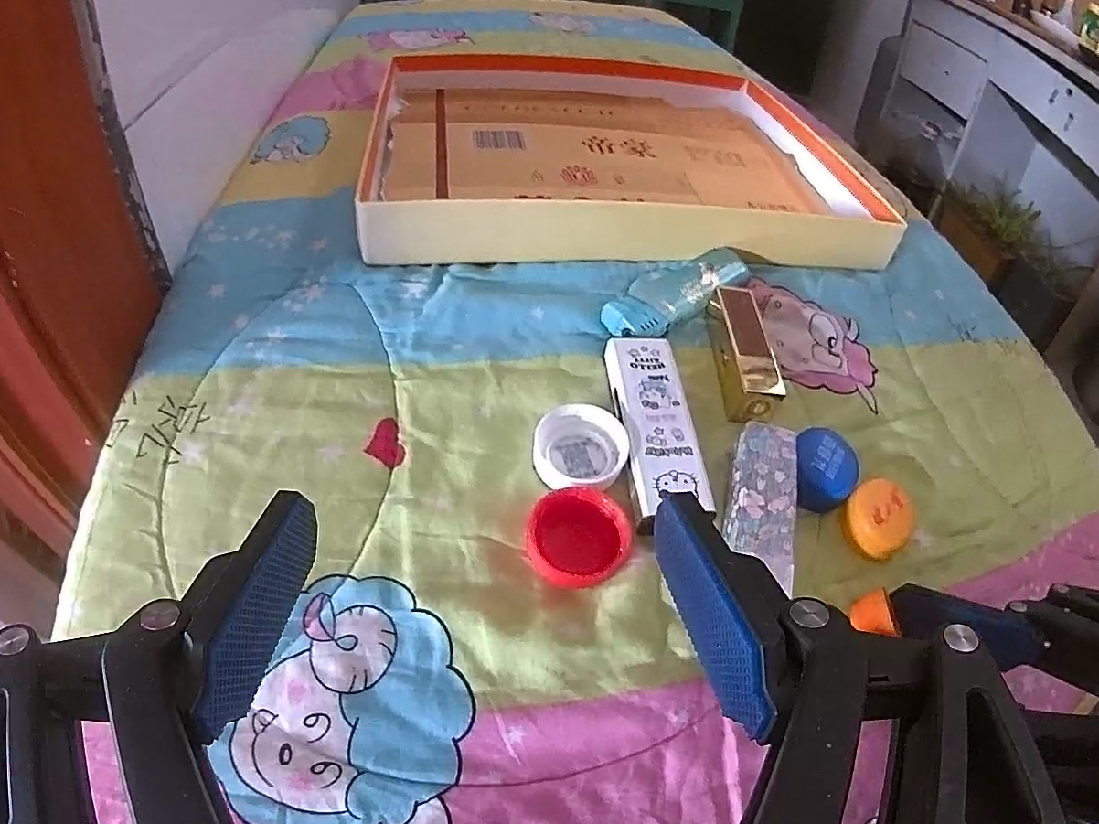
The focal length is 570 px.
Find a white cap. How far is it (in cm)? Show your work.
Pixel: (579, 447)
Endpoints: (533, 447), (628, 447)
Span in pixels = 628 - 533 = 95 px
Actual span ≈ 3.2 cm
Depth = focal length × actual span / span in pixels = 570 × 3.2 / 95 = 19.2 cm
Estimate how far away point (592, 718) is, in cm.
12.7
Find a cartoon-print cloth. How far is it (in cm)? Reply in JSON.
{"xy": [456, 732], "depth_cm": 12.5}
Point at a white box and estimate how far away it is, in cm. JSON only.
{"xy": [645, 380], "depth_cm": 20.1}
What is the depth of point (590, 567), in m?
0.157
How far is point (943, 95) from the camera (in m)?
1.014
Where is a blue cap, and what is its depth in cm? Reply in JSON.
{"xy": [827, 467], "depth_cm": 17.0}
